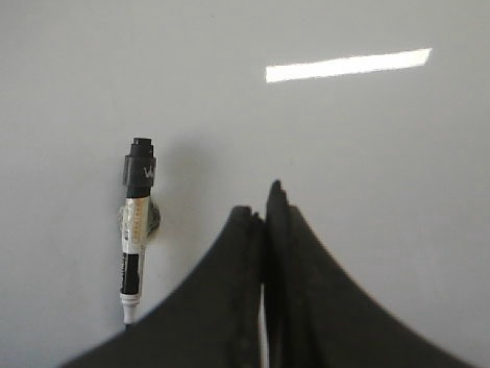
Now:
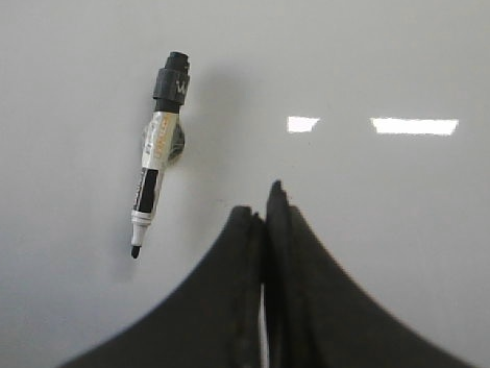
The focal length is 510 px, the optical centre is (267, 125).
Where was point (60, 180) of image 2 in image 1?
[47, 269]
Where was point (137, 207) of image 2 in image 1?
[123, 291]
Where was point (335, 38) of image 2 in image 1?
[292, 95]
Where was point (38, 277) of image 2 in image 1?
[41, 361]
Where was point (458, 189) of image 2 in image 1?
[422, 225]
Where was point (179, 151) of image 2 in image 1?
[156, 227]
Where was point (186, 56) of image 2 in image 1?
[149, 140]
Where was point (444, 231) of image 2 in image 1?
[413, 266]
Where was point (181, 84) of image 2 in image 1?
[149, 169]
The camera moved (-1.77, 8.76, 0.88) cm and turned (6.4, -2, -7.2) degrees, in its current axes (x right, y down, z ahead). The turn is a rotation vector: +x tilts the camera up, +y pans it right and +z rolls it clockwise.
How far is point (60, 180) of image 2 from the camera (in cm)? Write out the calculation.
Same point in image 1: (47, 269)
Lens distortion: small
Without the rotation = (47, 269) rotated by (-6.4, 2, 7.2) degrees = (40, 301)
Parallax in y = 301 - 180 = 121 px
Pixels from centre = 301 - 125 = 176 px
Depth = (focal length · move down - pixels from centre · move ahead) / parallax = (510 · 8.76 - 176 · 0.88) / 121 = (4467.6 - 154.88) / 121 = 4312.72 / 121 = 35.6 cm
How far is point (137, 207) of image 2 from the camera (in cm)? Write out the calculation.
Same point in image 1: (123, 291)
Lens distortion: small
Without the rotation = (123, 291) rotated by (-6.4, 2, 7.2) degrees = (113, 335)
Parallax in y = 335 - 207 = 128 px
Pixels from centre = 335 - 125 = 210 px
Depth = (focal length · move down - pixels from centre · move ahead) / parallax = (510 · 8.76 - 210 · 0.88) / 128 = (4467.6 - 184.8) / 128 = 4282.8 / 128 = 33.5 cm
